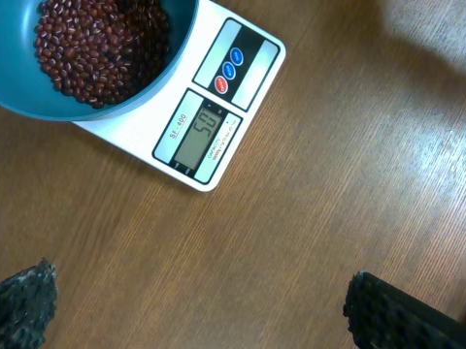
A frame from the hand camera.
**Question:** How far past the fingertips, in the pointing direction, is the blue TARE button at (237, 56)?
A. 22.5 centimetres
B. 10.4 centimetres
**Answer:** A. 22.5 centimetres

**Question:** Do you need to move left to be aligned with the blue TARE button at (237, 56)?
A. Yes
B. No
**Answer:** B. No

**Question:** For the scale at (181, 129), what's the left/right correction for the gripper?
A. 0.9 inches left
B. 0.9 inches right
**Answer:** A. 0.9 inches left

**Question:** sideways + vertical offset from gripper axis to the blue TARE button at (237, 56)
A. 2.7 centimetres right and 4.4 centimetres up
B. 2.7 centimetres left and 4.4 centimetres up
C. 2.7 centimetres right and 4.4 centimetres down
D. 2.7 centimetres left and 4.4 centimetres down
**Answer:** A. 2.7 centimetres right and 4.4 centimetres up

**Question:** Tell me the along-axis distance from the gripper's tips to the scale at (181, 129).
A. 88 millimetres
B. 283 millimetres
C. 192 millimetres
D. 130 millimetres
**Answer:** C. 192 millimetres

